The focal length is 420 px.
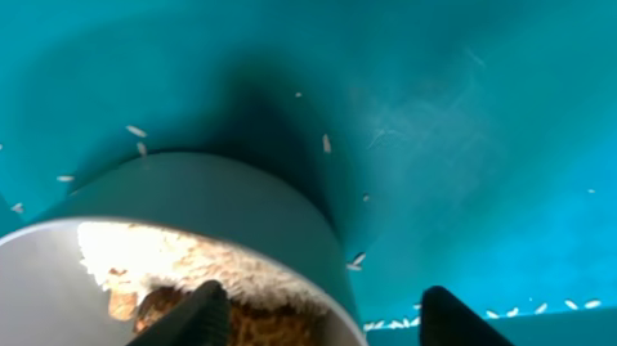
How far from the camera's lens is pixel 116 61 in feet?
0.416

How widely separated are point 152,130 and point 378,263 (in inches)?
3.78

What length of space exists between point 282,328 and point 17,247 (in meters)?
0.088

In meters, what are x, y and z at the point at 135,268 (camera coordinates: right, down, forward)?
(-0.065, 0.036, 0.161)

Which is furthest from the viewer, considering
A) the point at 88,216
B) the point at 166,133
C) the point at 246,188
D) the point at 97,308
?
the point at 97,308

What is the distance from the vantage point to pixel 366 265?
16.5cm

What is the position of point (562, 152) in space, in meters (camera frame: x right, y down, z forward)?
(0.080, -0.006, 0.127)

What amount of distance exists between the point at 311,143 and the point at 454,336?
77 mm

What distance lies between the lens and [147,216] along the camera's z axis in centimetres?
9.7

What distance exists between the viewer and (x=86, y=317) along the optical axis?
6.50 inches

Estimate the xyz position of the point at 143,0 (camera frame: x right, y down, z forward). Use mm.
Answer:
(-46, -48, 115)

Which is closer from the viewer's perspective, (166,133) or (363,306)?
(166,133)

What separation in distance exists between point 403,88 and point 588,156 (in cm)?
6.4

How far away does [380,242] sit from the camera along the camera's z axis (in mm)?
158

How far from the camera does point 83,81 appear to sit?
0.435 feet

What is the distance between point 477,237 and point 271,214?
0.082 meters

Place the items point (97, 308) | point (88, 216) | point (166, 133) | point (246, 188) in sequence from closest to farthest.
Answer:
point (88, 216), point (246, 188), point (166, 133), point (97, 308)

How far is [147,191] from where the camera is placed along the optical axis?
10.7 centimetres

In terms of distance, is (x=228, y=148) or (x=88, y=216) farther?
(x=228, y=148)

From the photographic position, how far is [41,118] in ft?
0.468

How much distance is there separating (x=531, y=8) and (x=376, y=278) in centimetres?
11.1

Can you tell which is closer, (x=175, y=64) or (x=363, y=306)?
(x=175, y=64)

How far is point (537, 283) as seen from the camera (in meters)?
0.163
